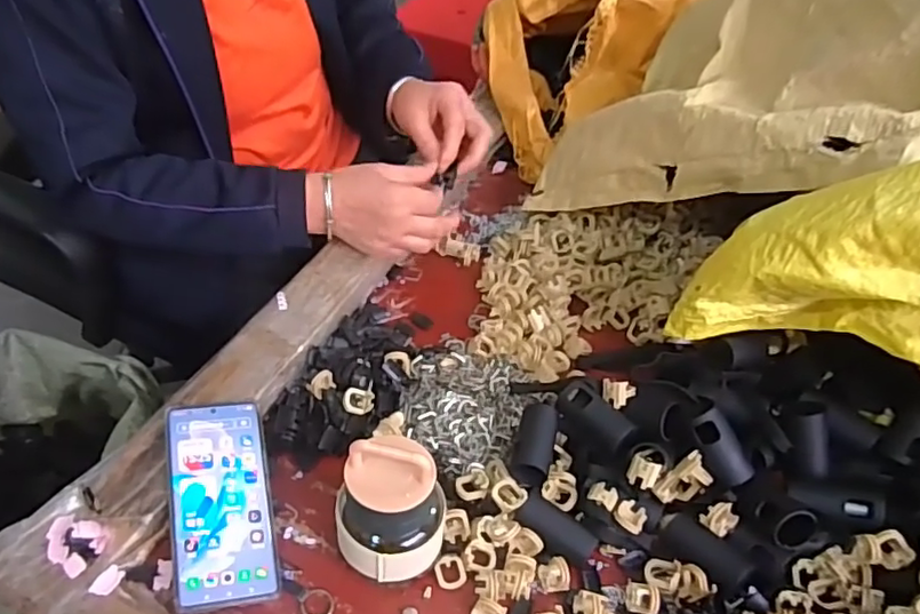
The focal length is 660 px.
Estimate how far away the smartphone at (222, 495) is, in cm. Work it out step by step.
Opposite edges: (211, 406), (229, 607)
True span across the line of sight: about 15.7 cm
Span in the image = sqrt((229 - 211)^2 + (607 - 406)^2) = 202 px
Depth = focal length * true span / span in the image = 660 * 15.7 / 202 = 51.3 cm
